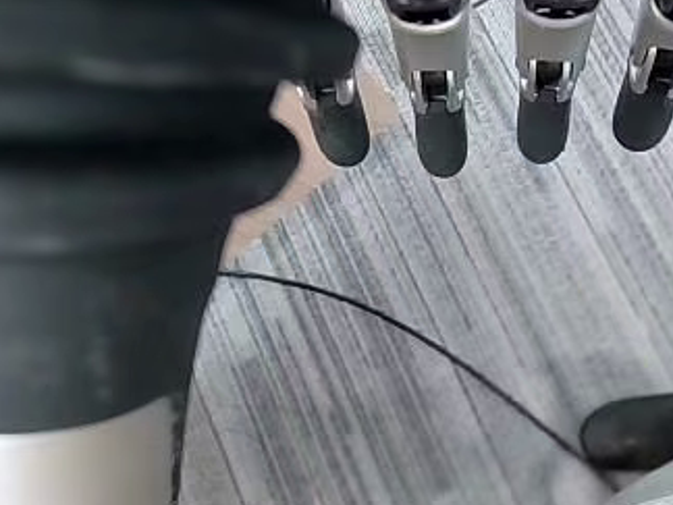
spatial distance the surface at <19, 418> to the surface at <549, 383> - 20 inches
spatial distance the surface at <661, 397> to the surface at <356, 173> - 13 inches
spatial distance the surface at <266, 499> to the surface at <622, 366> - 14 inches
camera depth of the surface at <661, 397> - 19 inches
